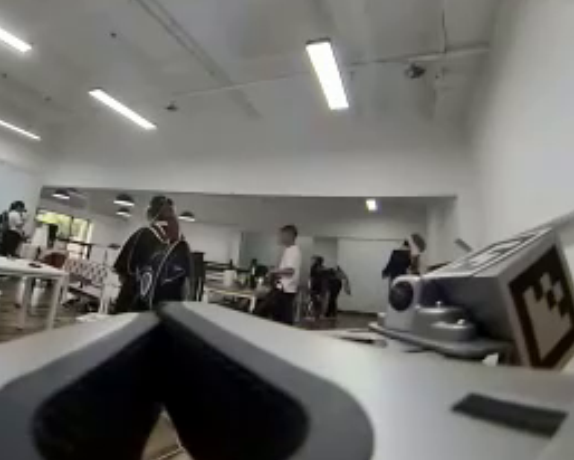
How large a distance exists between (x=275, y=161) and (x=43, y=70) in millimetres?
4002

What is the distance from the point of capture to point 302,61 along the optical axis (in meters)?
3.557

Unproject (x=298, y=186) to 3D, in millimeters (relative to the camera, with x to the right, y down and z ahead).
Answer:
(168, -606, 4909)

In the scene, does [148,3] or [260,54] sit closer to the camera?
[148,3]

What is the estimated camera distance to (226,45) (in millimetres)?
3283

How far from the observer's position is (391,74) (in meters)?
3.734

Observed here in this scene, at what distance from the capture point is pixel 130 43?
3329 mm

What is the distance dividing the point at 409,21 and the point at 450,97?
4.623 ft

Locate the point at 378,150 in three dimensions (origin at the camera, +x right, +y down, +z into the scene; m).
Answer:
(1.254, -1.011, 4.652)

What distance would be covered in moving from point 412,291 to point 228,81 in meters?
4.324

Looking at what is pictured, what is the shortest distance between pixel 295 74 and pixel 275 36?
714mm

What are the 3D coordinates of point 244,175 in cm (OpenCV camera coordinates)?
(-61.3, -81.6, 509.4)

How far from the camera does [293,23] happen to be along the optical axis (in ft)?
9.534

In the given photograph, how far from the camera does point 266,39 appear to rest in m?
3.169

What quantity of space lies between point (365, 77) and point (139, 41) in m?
2.732

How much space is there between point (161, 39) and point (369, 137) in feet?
9.973

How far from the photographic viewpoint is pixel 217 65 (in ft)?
11.962

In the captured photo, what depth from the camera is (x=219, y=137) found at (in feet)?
17.124

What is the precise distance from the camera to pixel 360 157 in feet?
15.465

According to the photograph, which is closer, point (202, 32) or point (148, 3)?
point (148, 3)
